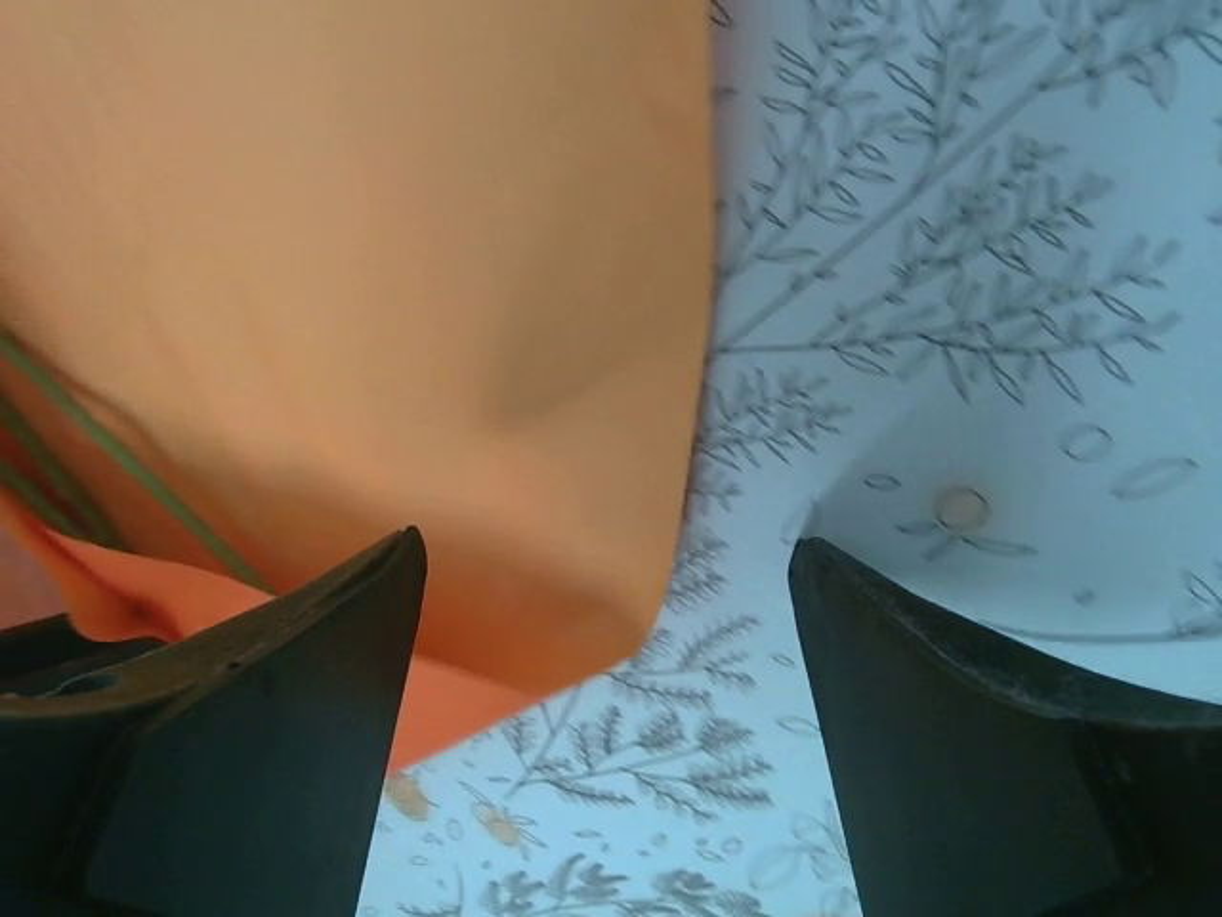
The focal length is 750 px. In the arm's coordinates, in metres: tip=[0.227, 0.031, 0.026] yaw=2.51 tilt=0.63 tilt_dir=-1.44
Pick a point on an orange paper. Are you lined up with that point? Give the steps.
Orange paper: at (367, 258)
Spot straight below the gripper: (641, 515)
Offset right in the image ≈ -0.067 m
Offset up in the image ≈ 0.049 m
Image right, in the arm's axes = (cos(yaw), sin(yaw)) = (cos(2.51), sin(2.51)) = (-0.807, 0.590)
Image up, in the arm's axes = (-sin(yaw), cos(yaw)) = (-0.590, -0.807)
Move = offset right · image right + offset up · image up = -0.067 · (-0.807, 0.590) + 0.049 · (-0.590, -0.807) = (0.025, -0.079) m
New position = tip + move = (0.227, 0.031) + (0.025, -0.079) = (0.252, -0.048) m
Length of the move = √(0.025² + (-0.079)²) = 0.083 m
Lined up (within 0.02 m)? 0.083 ≥ 0.02, so no
